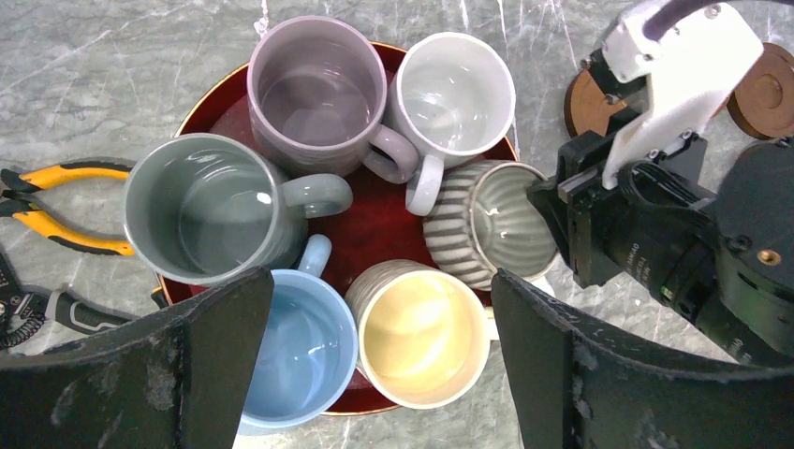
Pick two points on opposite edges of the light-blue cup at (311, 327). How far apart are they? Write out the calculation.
Real size: about 11.7 cm
Opposite edges: (290, 426), (330, 241)
Size in the image = sqrt((330 - 290)^2 + (426 - 241)^2) = 189 px
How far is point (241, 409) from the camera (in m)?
0.121
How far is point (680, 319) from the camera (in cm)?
41.6
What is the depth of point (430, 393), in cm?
28.0
